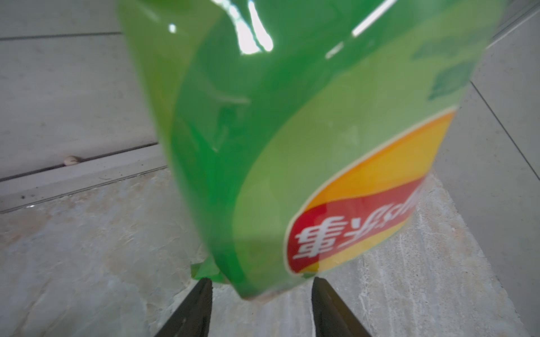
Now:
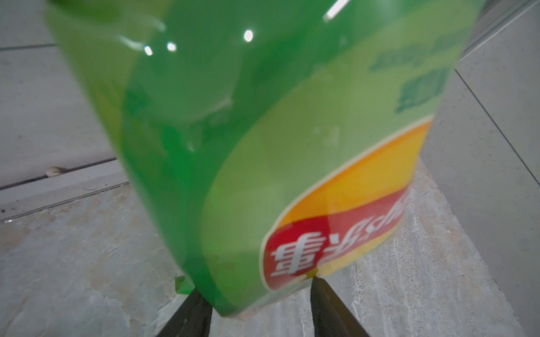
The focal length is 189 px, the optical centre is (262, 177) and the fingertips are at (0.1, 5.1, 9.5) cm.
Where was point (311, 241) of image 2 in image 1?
[334, 225]
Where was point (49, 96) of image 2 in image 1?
[75, 85]
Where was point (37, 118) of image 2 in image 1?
[61, 107]
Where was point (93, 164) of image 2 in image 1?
[108, 155]
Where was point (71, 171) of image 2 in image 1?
[88, 161]
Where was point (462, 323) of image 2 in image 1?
[465, 318]
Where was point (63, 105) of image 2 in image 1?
[86, 95]
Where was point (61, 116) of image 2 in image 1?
[84, 105]
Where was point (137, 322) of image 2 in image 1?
[153, 306]
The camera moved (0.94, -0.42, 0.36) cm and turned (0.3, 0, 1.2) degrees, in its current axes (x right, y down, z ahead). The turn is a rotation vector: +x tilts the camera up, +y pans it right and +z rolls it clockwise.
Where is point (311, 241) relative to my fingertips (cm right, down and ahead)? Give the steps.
In image 1: (334, 225)
Lens distortion: small
Corrected for the turn = (334, 225) rotated by (-0.3, 0, -1.2) degrees = (335, 225)
Shift in x = 335 - 311 = 24 px
Pixels from centre = 335 - 262 = 73 px
Depth = (focal length × move right - pixels from centre × move ahead) / shift = (189 × 0.94 - 73 × 0.36) / 24 = (177.66 - 26.28) / 24 = 151.38 / 24 = 6.3 cm
Right of the camera ≈ 1.7 cm
Down from the camera ≈ 2.0 cm
Offset = (right, down, depth) - fingertips = (1.7, 2.0, 6.3) - (0.1, 5.1, 9.5) = (1.6, -3.1, -3.2) cm
Would the fingertips close on that exact spot? no
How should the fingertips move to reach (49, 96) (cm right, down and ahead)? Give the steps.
In image 1: (75, 85)
Lens distortion: small
Corrected for the turn = (75, 85) rotated by (-0.3, 0, -1.2) degrees = (74, 90)
Shift in x = 74 - 49 = 25 px
Pixels from centre = 74 - 262 = -188 px
Depth = (focal length × move right - pixels from centre × move ahead) / shift = (189 × 0.94 - (-188) × 0.36) / 25 = (177.66 - (-67.68)) / 25 = 245.34 / 25 = 9.8 cm
Right of the camera ≈ -11.1 cm
Down from the camera ≈ -4.0 cm
Offset = (right, down, depth) - fingertips = (-11.1, -4.0, 9.8) - (0.1, 5.1, 9.5) = (-11.2, -9.1, 0.3) cm
Would the fingertips close on that exact spot? no
